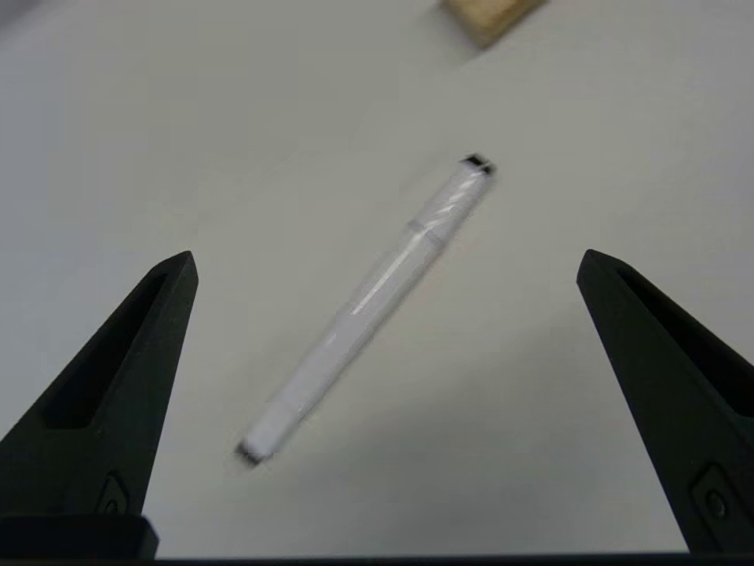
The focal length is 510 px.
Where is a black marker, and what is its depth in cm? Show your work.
Pixel: (368, 303)
Edge pixels: (243, 461), (488, 161)
Size in the image = sqrt((488 - 243)**2 + (461 - 161)**2) = 387 px
True size ~ 16.5 cm
Distance = focal length * true size / size in the image = 510 * 16.5 / 387 = 21.7 cm
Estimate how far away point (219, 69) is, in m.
0.24
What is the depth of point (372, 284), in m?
0.22
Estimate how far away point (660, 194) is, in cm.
20.1
